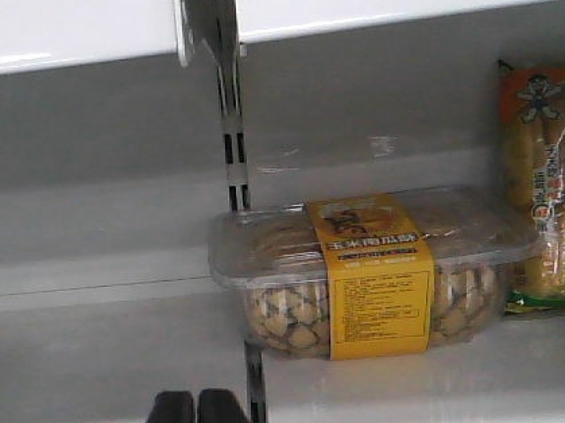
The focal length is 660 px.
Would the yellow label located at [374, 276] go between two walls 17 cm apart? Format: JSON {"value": true}
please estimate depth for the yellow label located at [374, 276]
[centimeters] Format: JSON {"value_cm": 47.4}
